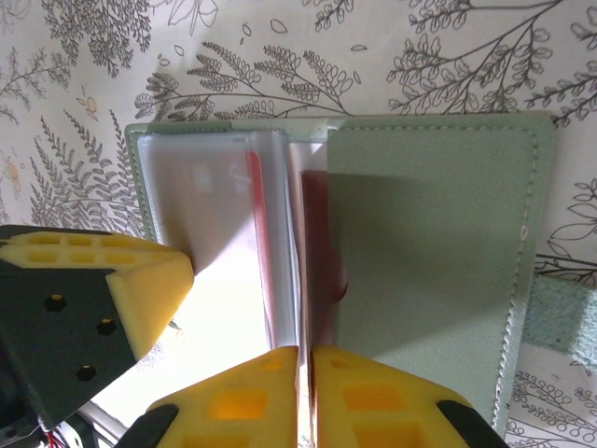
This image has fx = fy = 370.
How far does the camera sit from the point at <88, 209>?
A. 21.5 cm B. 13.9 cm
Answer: A
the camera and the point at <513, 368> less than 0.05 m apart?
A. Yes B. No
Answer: B
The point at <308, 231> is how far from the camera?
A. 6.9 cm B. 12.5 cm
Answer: B
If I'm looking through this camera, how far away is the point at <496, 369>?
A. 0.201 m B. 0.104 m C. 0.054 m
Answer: B
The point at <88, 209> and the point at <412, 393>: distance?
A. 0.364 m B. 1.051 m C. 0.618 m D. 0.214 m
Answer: D
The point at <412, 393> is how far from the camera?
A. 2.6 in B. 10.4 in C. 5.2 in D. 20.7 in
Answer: A
